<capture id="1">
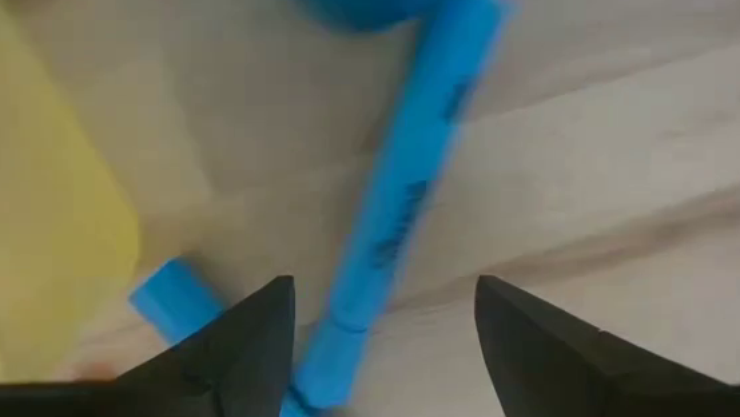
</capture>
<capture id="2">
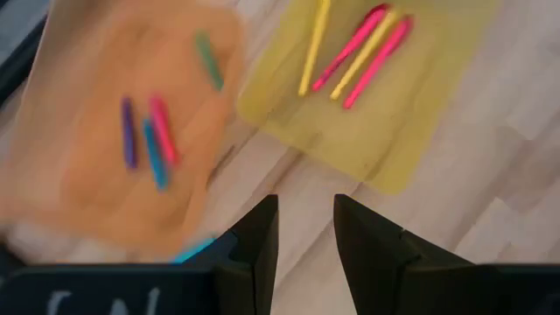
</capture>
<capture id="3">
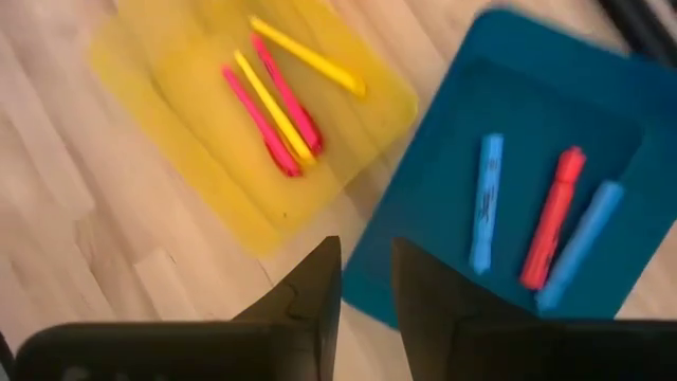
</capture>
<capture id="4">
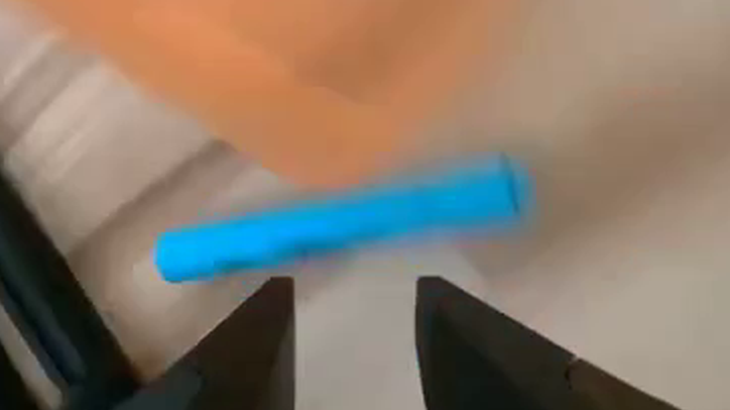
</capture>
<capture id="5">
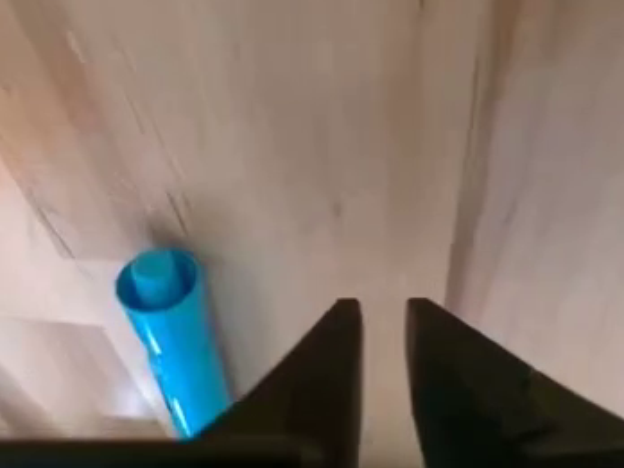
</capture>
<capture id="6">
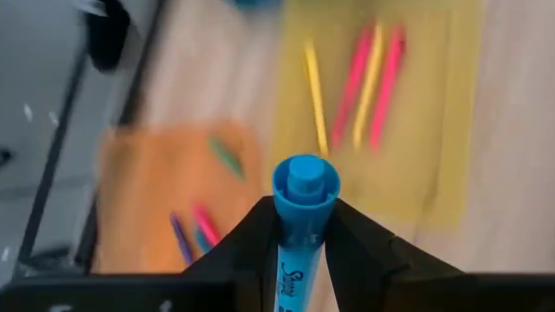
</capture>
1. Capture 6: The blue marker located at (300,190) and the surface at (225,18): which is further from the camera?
surface at (225,18)
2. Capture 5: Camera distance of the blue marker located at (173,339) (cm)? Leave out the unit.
13.3
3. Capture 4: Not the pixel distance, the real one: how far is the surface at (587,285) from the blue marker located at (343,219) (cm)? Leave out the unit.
7.4
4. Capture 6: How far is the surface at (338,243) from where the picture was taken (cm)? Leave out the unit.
8.4
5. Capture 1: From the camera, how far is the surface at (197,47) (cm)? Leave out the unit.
12.2
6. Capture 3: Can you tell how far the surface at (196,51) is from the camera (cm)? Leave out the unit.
36.1
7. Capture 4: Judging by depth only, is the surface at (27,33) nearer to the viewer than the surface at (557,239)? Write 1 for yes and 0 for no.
0
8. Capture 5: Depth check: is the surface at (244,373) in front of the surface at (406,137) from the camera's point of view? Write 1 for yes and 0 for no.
0
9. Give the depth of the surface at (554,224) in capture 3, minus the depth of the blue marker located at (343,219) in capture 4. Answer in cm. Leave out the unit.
8.9
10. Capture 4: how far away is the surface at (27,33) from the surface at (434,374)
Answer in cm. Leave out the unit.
22.6
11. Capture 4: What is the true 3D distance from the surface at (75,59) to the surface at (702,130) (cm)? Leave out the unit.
21.1
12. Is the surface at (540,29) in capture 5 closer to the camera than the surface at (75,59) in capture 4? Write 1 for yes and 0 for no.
1
